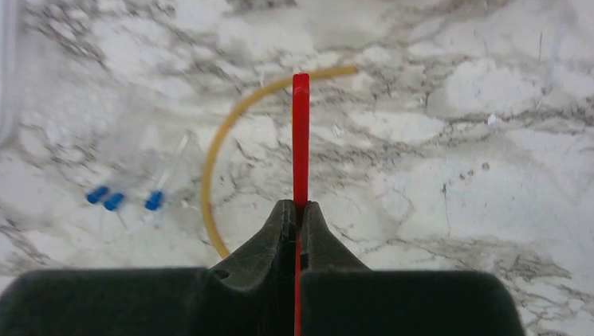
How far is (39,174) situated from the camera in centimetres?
38.0

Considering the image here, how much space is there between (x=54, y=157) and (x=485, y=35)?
0.43 m

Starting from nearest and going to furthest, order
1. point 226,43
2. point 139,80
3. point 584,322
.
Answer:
point 584,322 → point 226,43 → point 139,80

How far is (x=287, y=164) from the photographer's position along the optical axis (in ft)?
1.00

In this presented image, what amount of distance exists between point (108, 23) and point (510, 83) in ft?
1.24

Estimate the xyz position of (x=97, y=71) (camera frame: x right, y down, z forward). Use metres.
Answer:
(-0.202, -0.099, 0.358)

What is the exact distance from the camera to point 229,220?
1.052 ft

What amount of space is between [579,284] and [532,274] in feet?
0.11

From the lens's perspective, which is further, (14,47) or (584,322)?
(14,47)

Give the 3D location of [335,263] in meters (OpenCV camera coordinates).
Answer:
(0.009, 0.022, 0.081)

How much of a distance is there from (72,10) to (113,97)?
0.11 meters

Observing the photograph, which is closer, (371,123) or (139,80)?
(371,123)

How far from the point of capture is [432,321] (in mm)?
30

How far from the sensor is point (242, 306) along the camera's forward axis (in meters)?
0.05

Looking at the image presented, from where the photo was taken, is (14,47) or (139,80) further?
(14,47)

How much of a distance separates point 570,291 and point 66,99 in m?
0.49

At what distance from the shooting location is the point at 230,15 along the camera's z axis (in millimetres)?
319

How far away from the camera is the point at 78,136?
36.5 centimetres

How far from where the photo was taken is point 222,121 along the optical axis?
0.32 metres

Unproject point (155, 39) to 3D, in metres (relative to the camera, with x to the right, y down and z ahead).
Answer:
(-0.137, -0.125, 0.340)

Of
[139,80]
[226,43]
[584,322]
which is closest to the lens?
[584,322]

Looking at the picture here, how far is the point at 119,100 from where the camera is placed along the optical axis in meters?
0.35
